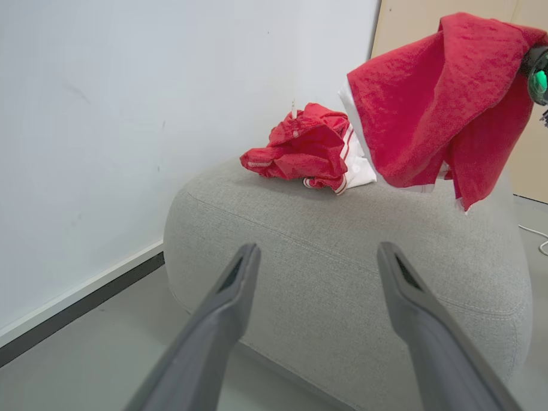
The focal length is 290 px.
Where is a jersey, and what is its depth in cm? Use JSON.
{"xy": [305, 150], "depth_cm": 41.1}
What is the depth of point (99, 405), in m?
0.464
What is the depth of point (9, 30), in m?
0.359
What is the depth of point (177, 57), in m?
0.594
